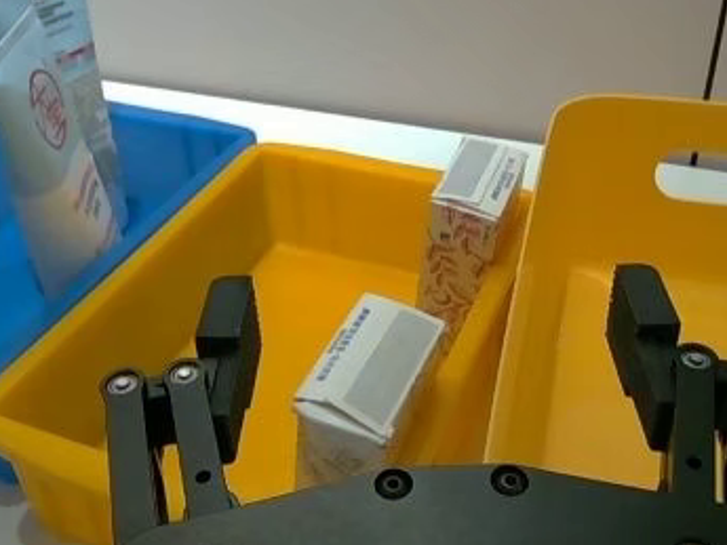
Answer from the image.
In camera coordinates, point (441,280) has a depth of 40.5 centimeters.
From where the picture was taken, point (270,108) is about 67.9 centimeters away.
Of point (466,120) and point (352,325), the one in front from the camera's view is point (352,325).
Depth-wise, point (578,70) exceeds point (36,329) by 21.1 centimeters.
